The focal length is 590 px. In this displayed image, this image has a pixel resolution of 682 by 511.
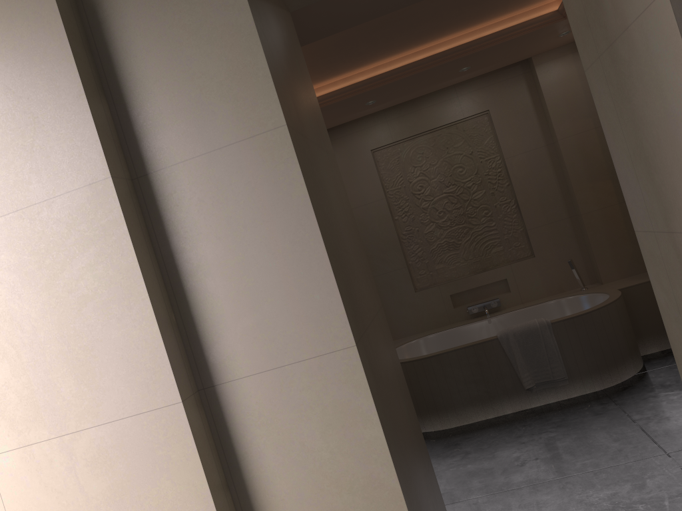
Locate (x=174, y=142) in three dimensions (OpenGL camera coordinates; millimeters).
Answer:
(-469, 319, -1667)

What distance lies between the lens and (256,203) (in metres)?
1.64

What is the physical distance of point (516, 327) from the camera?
4080 millimetres

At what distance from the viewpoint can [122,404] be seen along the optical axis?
1613mm

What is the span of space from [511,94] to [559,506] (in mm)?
3445

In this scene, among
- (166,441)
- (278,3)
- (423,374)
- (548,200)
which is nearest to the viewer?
(166,441)

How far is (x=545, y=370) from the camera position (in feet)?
13.2

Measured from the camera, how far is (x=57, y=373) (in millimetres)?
1639

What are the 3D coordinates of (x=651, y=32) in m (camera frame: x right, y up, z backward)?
(0.84, 0.60, -1.60)

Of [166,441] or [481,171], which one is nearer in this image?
[166,441]

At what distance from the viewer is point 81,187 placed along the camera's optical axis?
1.60 metres

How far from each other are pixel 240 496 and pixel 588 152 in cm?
417

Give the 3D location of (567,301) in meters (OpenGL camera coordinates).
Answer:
(1.86, -0.38, -4.84)

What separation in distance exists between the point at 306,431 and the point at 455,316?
12.2 ft

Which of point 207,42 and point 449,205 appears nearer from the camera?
point 207,42

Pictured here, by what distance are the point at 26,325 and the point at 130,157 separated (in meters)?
0.55

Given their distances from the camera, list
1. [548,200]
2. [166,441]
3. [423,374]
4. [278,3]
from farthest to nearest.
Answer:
[548,200] → [423,374] → [278,3] → [166,441]

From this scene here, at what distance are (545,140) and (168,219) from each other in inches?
161

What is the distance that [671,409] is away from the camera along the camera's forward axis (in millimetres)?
3380

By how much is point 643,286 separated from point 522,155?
1439mm

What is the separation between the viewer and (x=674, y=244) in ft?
6.22

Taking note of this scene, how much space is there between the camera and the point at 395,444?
5.69 ft

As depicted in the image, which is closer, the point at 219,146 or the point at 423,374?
the point at 219,146
